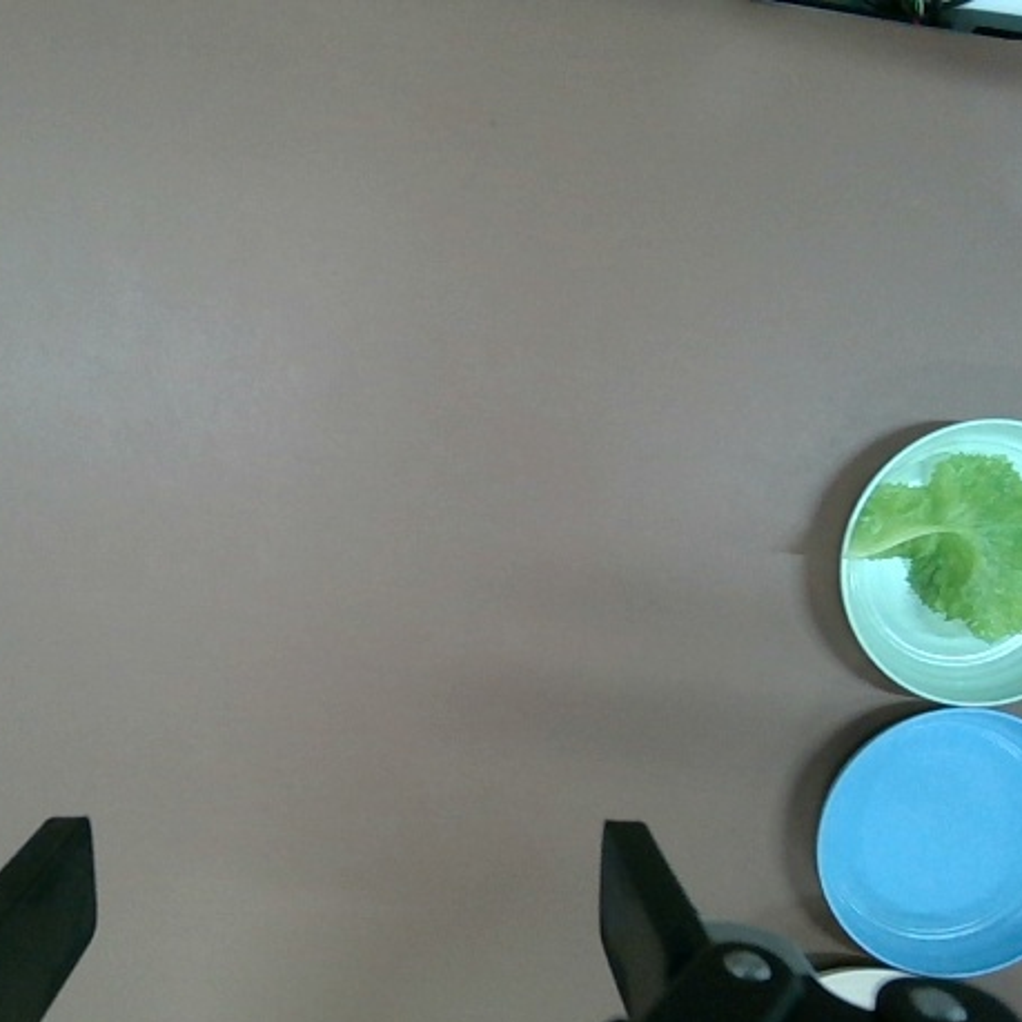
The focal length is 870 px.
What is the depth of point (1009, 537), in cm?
59.3
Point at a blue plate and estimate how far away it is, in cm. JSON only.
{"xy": [960, 818], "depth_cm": 62.2}
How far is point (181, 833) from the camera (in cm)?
62.7
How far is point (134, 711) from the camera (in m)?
0.619
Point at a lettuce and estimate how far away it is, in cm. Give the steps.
Pixel: (985, 546)
Edge pixels: (928, 607), (1016, 471)
Size in pixels = √((1016 − 928)² + (607 − 471)²) = 162 px
Physical size ≈ 11.3 cm
Depth = focal length × physical size / size in pixels = 870 × 11.3 / 162 = 60.7 cm
